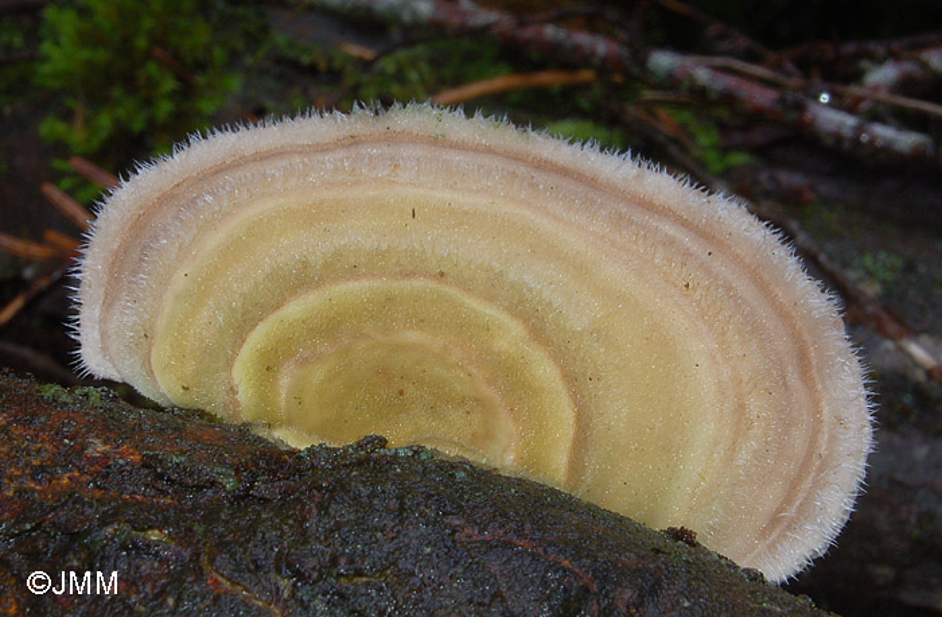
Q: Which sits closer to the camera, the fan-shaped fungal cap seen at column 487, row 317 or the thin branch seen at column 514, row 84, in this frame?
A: the fan-shaped fungal cap
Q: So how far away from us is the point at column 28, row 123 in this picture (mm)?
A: 82 millimetres
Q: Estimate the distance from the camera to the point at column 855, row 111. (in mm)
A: 82 millimetres
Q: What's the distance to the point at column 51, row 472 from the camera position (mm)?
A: 45 millimetres
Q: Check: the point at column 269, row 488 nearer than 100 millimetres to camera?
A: yes
